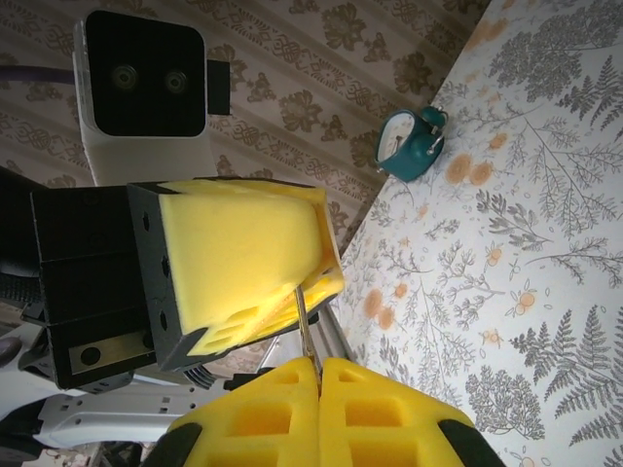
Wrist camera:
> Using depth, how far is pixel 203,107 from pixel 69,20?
About 50.3 centimetres, straight-line.
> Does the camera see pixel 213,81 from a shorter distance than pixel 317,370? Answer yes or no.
no
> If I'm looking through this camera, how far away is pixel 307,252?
8.7 centimetres from the camera.
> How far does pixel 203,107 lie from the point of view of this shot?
Somewhere near 15.4 centimetres.
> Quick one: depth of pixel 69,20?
Close to 50.1 centimetres.
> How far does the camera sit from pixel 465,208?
Looks like 42.1 centimetres.
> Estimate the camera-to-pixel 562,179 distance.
Somewhere near 32.9 centimetres.
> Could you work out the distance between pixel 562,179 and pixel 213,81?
Around 31.1 centimetres.
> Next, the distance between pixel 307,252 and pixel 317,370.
I get 2.6 centimetres.
